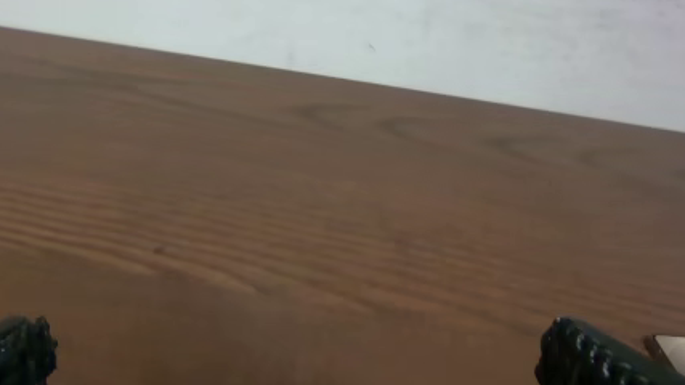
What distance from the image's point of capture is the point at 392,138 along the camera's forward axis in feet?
1.67

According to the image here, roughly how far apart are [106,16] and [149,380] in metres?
0.46

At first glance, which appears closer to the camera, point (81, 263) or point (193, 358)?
point (193, 358)

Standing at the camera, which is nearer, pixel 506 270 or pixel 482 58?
pixel 506 270

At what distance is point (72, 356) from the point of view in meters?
0.27

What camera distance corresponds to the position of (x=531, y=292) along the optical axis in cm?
36.8

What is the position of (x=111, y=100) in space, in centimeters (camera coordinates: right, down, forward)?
(-22.3, -8.9, 48.2)

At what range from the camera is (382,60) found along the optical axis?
22.91 inches

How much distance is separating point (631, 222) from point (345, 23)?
13.03 inches

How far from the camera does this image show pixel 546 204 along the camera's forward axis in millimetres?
460

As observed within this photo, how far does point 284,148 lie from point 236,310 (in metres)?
0.19

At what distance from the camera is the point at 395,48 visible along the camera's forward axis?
57.4cm

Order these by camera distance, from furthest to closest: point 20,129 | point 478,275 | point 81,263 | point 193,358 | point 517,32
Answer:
point 517,32
point 20,129
point 478,275
point 81,263
point 193,358

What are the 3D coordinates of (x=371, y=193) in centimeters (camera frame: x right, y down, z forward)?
(2.2, 0.0, 42.9)

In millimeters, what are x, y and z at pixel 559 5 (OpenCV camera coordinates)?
(222, -193, 545)

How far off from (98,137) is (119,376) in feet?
0.78

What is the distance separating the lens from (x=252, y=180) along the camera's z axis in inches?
16.38

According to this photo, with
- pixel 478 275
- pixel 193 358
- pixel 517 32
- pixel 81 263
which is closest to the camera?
pixel 193 358

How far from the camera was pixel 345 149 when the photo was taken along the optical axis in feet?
1.57

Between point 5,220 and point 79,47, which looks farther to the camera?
point 79,47

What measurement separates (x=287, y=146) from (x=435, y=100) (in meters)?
0.21

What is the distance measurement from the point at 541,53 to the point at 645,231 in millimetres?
223

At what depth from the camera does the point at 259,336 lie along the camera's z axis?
298 mm
